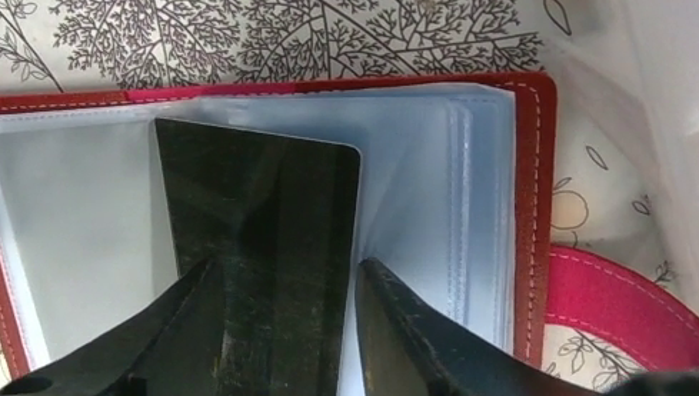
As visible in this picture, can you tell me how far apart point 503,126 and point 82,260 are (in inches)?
4.58

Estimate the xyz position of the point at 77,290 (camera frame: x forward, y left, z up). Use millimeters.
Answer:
(170, 78, -27)

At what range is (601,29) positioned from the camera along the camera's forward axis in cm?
13.6

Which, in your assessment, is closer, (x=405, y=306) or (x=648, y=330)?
(x=405, y=306)

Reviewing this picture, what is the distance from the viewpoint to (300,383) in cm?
16.3

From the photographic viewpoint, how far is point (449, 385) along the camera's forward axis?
0.074 meters

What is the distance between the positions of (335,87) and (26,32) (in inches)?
3.30

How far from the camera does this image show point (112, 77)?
156 mm

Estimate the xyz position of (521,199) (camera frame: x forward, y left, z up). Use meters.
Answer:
(0.146, -0.039, 0.000)

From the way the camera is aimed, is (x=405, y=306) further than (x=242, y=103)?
No

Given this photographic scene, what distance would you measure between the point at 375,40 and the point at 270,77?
2.7 centimetres

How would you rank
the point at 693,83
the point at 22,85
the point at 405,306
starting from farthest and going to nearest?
the point at 22,85 > the point at 693,83 > the point at 405,306

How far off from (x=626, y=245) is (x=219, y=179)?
3.84 inches

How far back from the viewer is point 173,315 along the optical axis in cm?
10.1

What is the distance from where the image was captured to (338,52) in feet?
0.478

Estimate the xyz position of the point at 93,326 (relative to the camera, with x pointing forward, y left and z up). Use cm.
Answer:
(17.3, 7.4, -3.7)

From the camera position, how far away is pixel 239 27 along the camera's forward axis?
0.482ft

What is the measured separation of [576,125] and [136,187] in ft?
0.353

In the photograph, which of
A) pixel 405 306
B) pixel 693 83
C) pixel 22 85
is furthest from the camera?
pixel 22 85

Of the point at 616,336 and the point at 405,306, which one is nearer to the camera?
the point at 405,306

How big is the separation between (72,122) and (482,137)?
10.2cm

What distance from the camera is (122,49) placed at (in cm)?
15.3

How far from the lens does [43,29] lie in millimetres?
154
